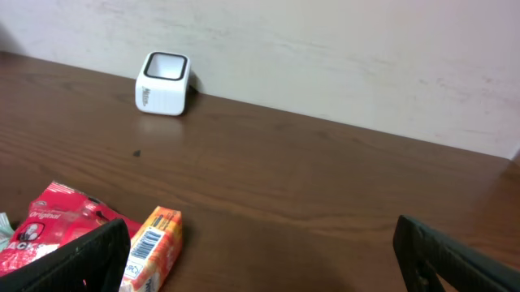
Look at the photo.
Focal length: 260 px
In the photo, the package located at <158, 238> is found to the left of the gripper.
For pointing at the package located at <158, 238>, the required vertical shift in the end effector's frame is down.
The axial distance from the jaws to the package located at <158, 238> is 9.0cm.
